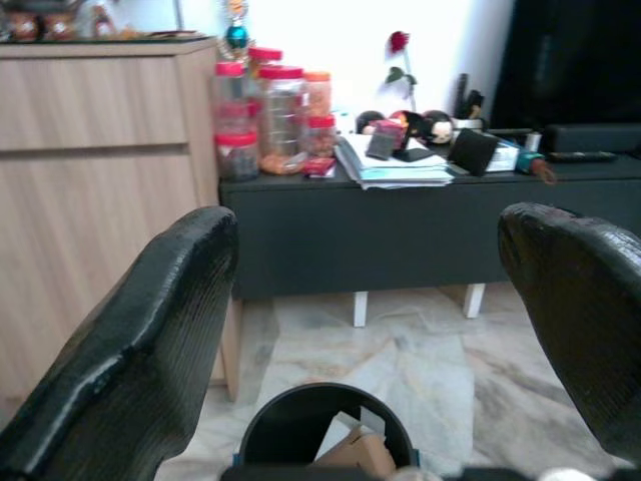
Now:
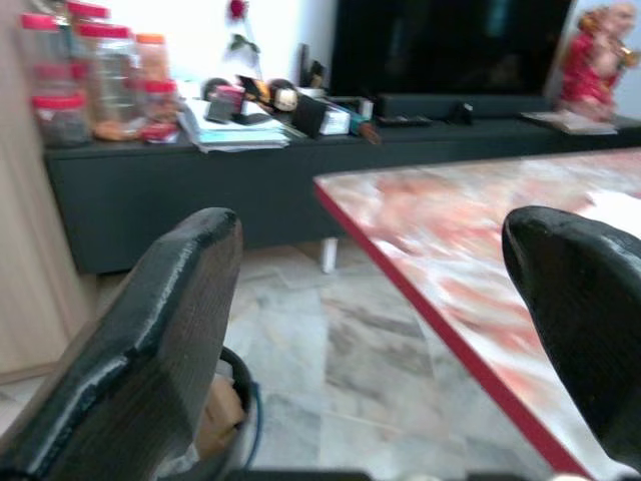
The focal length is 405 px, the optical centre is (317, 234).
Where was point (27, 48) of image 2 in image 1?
[217, 92]
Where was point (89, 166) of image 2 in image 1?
[256, 199]
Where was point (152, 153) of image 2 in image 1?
[313, 188]
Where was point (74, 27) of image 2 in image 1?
[253, 70]
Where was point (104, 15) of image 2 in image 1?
[279, 57]
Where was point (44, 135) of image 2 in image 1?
[220, 169]
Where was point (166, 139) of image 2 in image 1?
[325, 174]
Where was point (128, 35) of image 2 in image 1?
[301, 75]
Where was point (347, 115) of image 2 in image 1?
[515, 151]
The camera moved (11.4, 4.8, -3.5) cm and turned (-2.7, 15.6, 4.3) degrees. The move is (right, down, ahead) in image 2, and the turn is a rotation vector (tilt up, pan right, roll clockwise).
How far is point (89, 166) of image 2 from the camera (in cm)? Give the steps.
Match in image 1: (256, 199)
Lens distortion: small
With the camera's turn undone = (256, 199) rotated by (2.7, -15.6, -4.3) degrees = (131, 185)
Disparity in x = 131 - 89 = 42 px
Pixels from centre = 131 - 317 = -186 px
Depth = (focal length * move right - pixels from centre * move ahead) / disparity = (405 * 11.4 - (-186) * (-3.5)) / 42 = (4617 - 651) / 42 = 3966 / 42 = 94.4 cm
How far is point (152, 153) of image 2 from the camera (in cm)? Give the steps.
Match in image 1: (313, 188)
Lens distortion: small
With the camera's turn undone = (313, 188) rotated by (2.7, -15.6, -4.3) degrees = (195, 171)
Disparity in x = 195 - 152 = 43 px
Pixels from centre = 195 - 317 = -122 px
Depth = (focal length * move right - pixels from centre * move ahead) / disparity = (405 * 11.4 - (-122) * (-3.5)) / 43 = (4617 - 427) / 43 = 4190 / 43 = 97.4 cm
